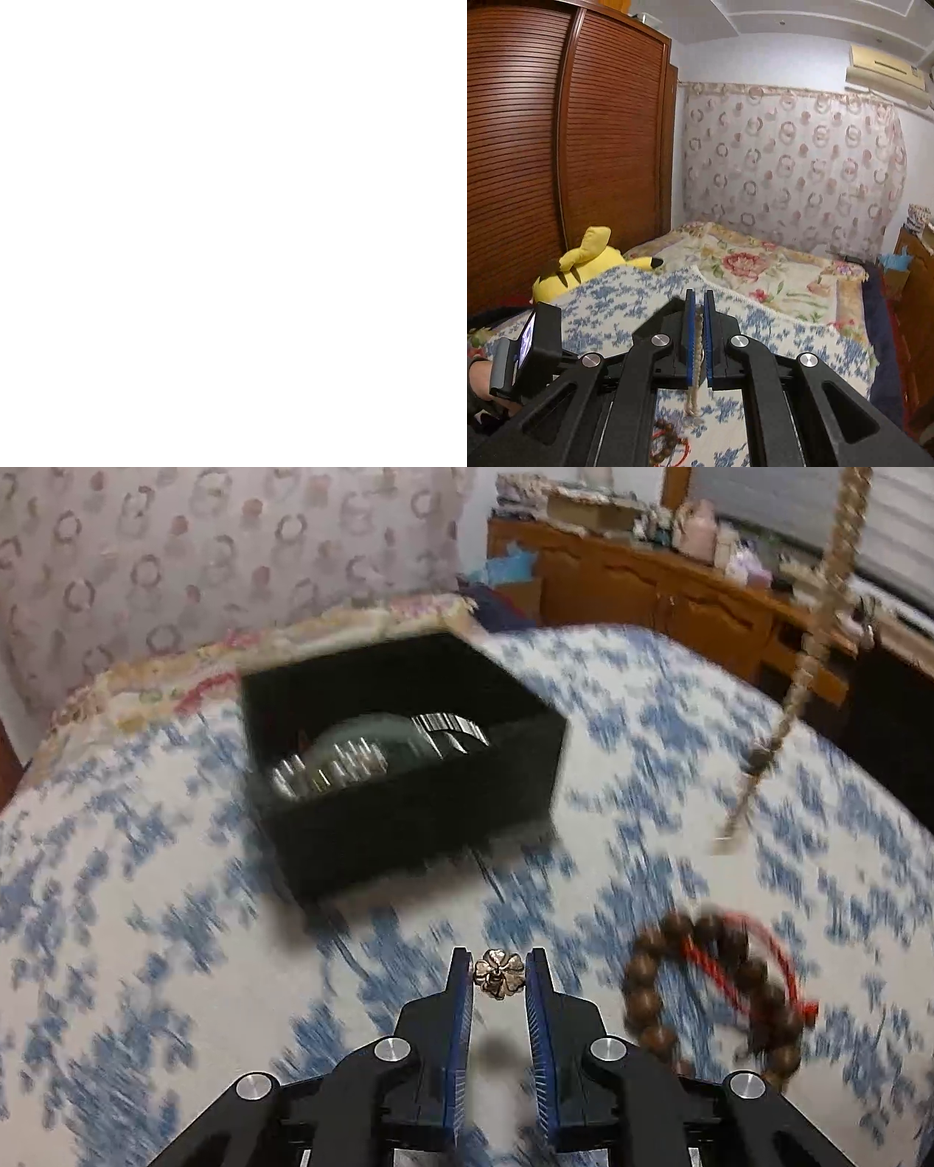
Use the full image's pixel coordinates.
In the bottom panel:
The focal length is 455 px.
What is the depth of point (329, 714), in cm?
24.5
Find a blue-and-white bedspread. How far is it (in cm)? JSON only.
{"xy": [132, 973], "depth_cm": 14.1}
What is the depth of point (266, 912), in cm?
17.2
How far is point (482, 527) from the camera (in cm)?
185.5
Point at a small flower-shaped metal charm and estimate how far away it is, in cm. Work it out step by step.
Position in the image: (499, 973)
Endpoints: (499, 948), (499, 1000)
Apparent size = 1000 - 948 = 52 px
Actual size ~ 1.5 cm
Depth = focal length * actual size / apparent size = 455 * 1.5 / 52 = 13.1 cm
